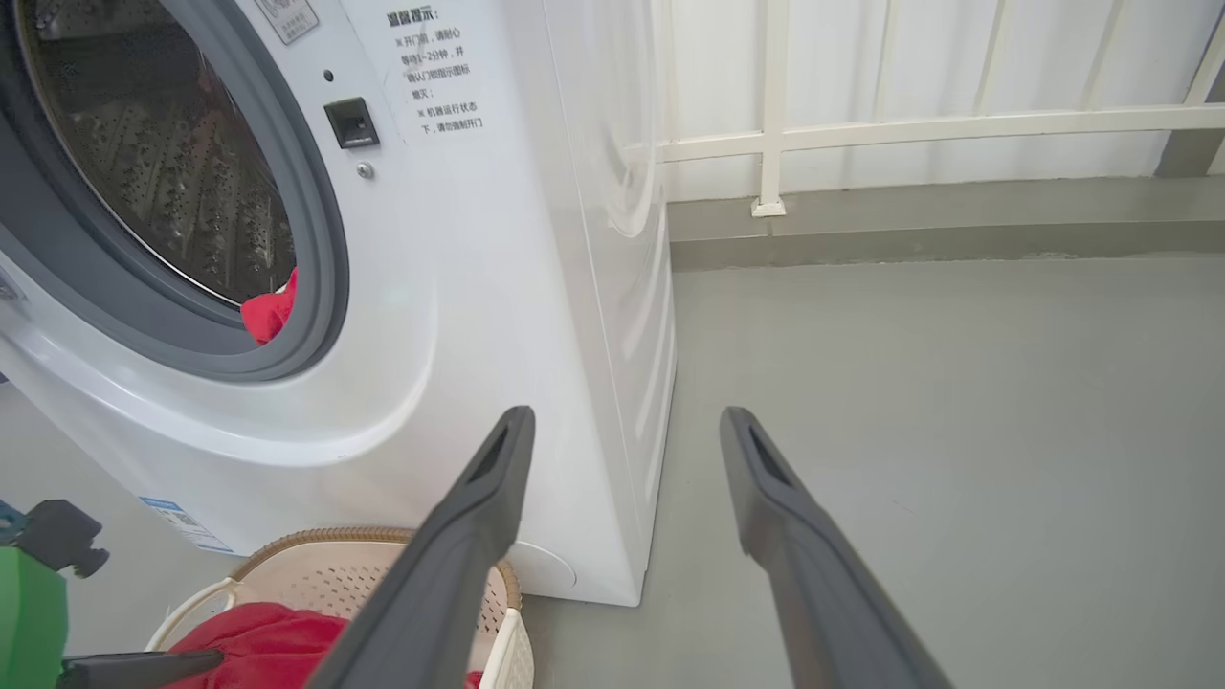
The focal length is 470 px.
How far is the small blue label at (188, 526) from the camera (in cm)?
58.3
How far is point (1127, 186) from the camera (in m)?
0.940
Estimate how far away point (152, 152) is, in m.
0.506
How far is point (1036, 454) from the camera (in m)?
0.558
